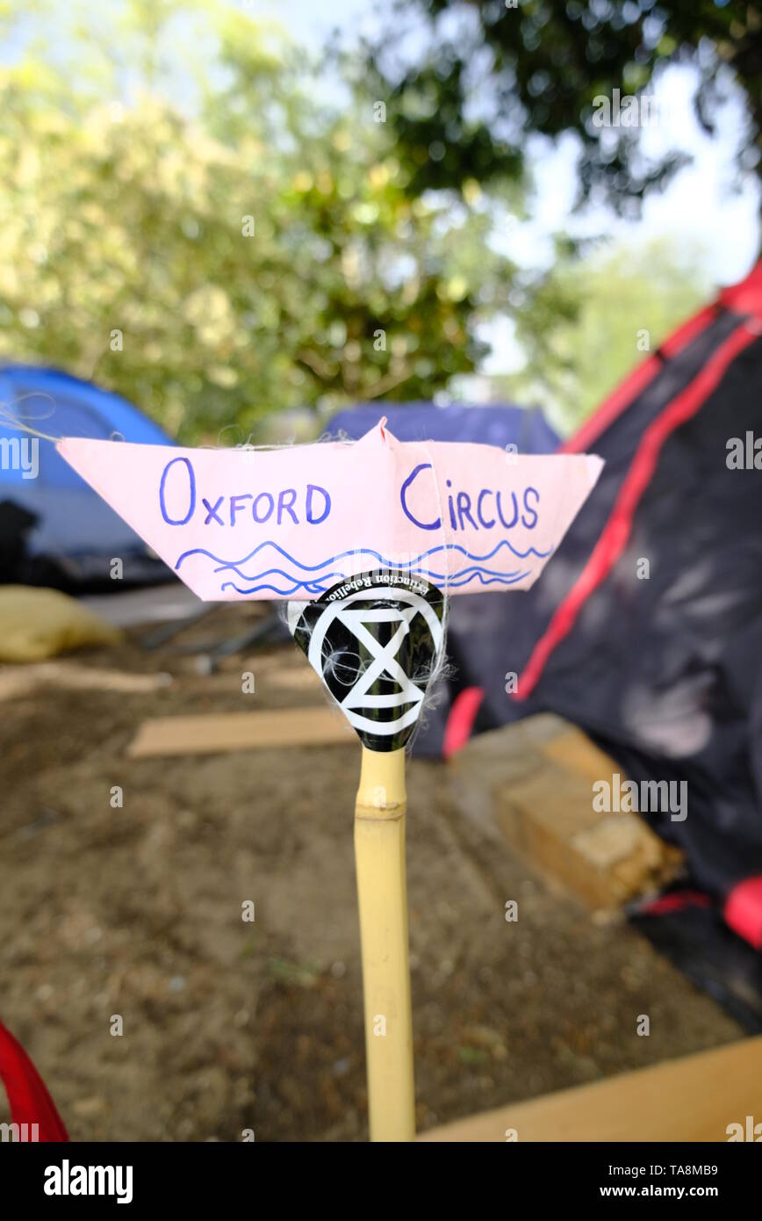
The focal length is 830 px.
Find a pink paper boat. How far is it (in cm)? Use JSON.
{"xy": [340, 512], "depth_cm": 31.0}
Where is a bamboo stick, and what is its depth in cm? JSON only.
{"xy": [384, 944], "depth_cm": 33.8}
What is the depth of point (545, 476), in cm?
35.0
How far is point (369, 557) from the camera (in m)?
0.31
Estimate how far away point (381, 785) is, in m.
0.33
